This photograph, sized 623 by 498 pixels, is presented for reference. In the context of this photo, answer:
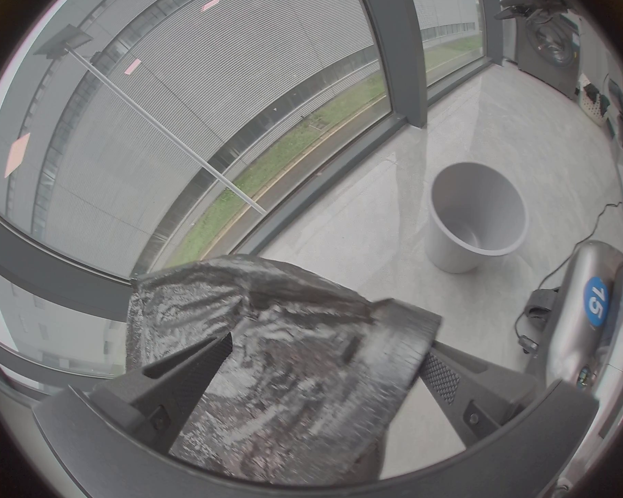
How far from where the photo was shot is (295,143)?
1.915 ft

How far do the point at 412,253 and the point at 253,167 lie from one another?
595 mm

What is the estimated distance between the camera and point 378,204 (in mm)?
608

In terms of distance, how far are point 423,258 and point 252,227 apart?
2.154 feet

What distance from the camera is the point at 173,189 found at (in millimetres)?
447

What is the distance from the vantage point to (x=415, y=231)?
0.52 metres

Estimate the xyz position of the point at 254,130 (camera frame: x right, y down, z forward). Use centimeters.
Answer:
(-18.0, -36.8, 47.6)

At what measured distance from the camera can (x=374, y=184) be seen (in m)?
0.64

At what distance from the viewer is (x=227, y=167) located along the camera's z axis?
511mm

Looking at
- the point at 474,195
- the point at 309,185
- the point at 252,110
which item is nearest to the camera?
the point at 474,195

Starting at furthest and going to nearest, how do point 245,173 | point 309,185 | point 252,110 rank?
1. point 309,185
2. point 245,173
3. point 252,110

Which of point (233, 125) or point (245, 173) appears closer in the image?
point (233, 125)

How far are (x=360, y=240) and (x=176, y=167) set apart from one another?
2.052ft

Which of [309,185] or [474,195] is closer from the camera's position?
[474,195]

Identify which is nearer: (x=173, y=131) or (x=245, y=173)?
(x=173, y=131)

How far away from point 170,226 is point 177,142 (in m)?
0.29

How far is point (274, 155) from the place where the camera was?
0.57 m

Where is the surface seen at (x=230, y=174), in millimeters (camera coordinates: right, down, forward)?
(-271, -246, 536)

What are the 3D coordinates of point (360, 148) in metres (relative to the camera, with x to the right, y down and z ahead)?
(0.210, -0.427, 0.677)

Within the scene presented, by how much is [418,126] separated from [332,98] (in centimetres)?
42.8

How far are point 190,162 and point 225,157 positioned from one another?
0.11m

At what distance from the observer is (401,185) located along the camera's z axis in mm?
594

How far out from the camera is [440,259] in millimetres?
390
